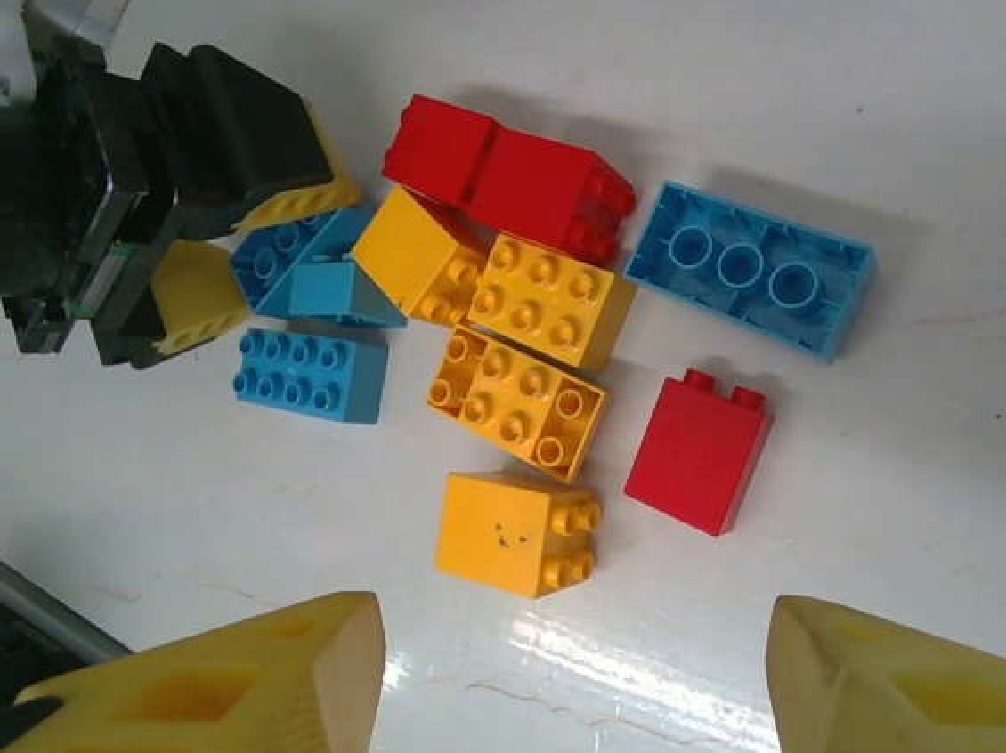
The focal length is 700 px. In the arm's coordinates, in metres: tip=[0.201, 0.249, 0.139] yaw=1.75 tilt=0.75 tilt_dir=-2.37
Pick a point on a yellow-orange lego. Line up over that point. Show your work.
Yellow-orange lego: at (519, 529)
Spot straight below the gripper: (771, 545)
Offset right in the picture ≈ -0.067 m
Offset up in the picture ≈ 0.004 m
Picture right, in the arm's axes = (cos(yaw), sin(yaw)) = (cos(1.75), sin(1.75)) = (-0.178, 0.984)
Picture up, in the arm's axes = (-sin(yaw), cos(yaw)) = (-0.984, -0.178)
Move = offset right × picture right + offset up × picture up = -0.067 × (-0.178, 0.984) + 0.004 × (-0.984, -0.178) = (0.008, -0.067) m
New position = tip + move = (0.201, 0.249) + (0.008, -0.067) = (0.209, 0.182) m
Distance to move = √(0.008² + (-0.067)²) = 0.067 m
Lined up before moving (within 0.02 m)? 0.067 ≥ 0.02, so no
